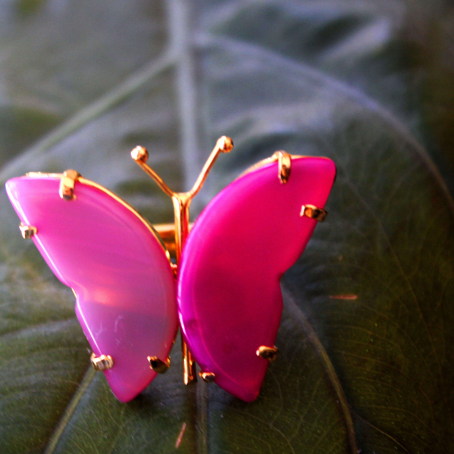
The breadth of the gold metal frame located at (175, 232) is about 1.1 inches.
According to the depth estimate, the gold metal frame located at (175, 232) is 3.4 inches from the camera.
